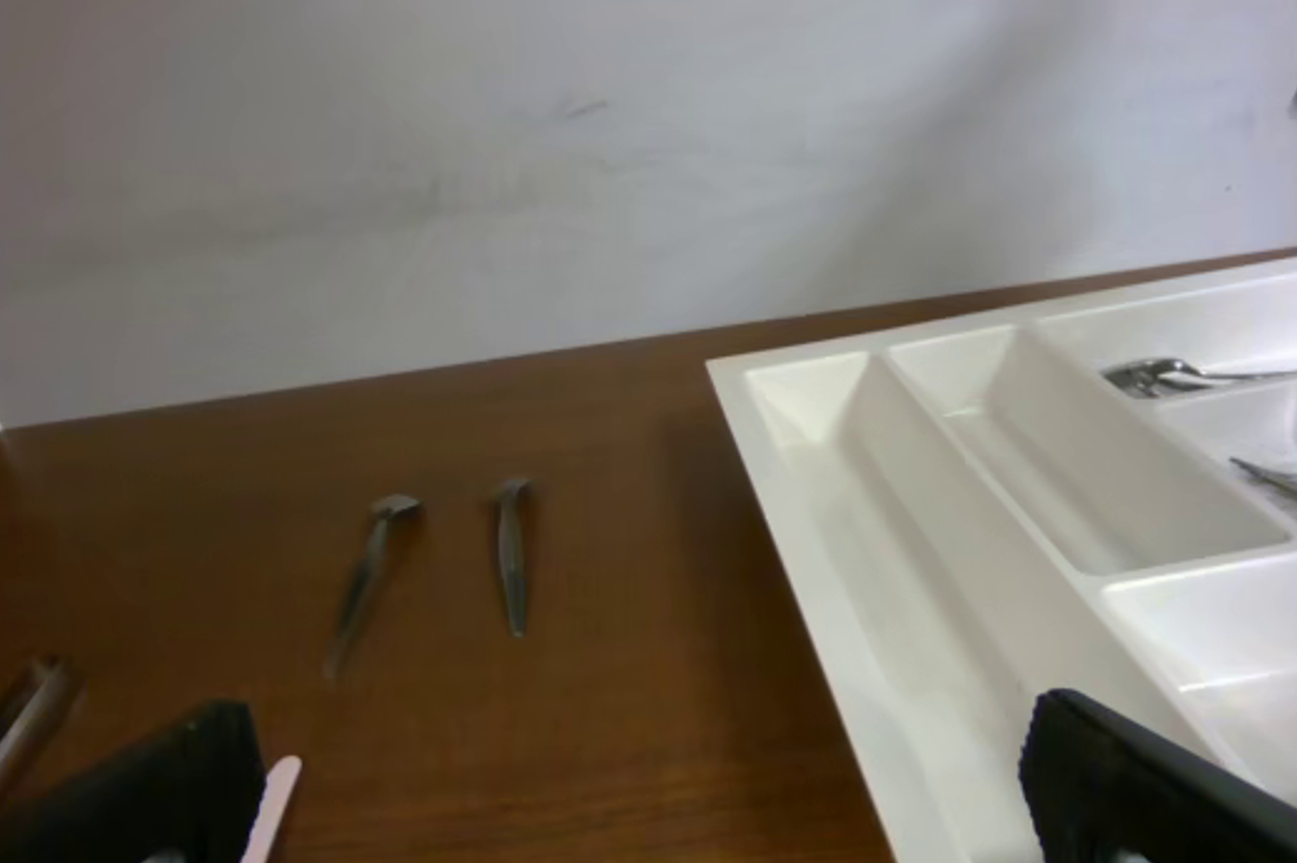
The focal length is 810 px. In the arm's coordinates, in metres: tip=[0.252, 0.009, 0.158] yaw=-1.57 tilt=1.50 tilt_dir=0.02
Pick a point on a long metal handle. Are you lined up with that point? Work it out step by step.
Long metal handle: pixel (16, 727)
Spot straight below the gripper: below the image
Error right in the image ≈ -0.297 m
Error up in the image ≈ 0.169 m
Image right, in the arm's axes = (cos(yaw), sin(yaw)) = (cos(-1.57), sin(-1.57)) = (0.001, -1.000)
Image up, in the arm's axes = (-sin(yaw), cos(yaw)) = (1.000, 0.001)
Move = error right × image right + error up × image up = -0.297 × (0.001, -1.000) + 0.169 × (1.000, 0.001) = (0.169, 0.297) m
Goal = tip + move = (0.252, 0.009) + (0.169, 0.297) = (0.421, 0.306) m
Length of the move = √(0.169² + 0.297²) = 0.342 m
Lined up (within 0.02 m)? 0.342 ≥ 0.02, so no
